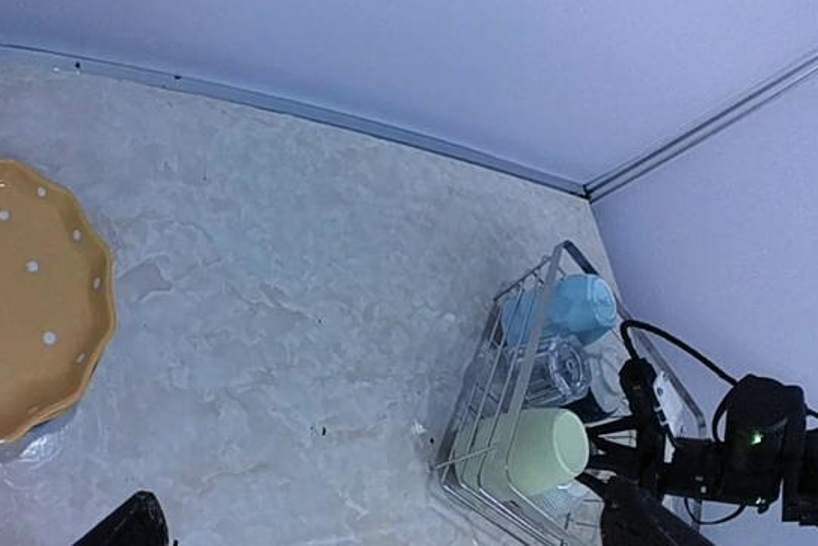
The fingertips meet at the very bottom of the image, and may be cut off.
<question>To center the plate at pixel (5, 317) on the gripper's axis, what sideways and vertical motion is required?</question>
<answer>left 22.3 centimetres, then down 6.1 centimetres</answer>
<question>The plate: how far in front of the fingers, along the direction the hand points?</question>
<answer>16.0 centimetres</answer>
